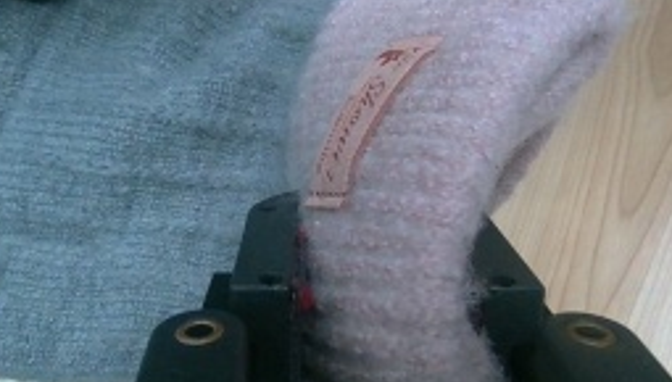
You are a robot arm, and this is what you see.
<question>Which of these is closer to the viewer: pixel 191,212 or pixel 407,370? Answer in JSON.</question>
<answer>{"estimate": "pixel 407,370"}</answer>
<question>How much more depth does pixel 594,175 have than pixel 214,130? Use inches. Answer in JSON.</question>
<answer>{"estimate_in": 5.3}</answer>
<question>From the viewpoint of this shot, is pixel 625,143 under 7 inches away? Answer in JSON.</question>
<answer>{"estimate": false}</answer>
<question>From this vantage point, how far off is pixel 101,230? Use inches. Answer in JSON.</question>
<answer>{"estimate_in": 4.0}</answer>
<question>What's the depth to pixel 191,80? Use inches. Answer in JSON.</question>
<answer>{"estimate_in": 4.5}</answer>
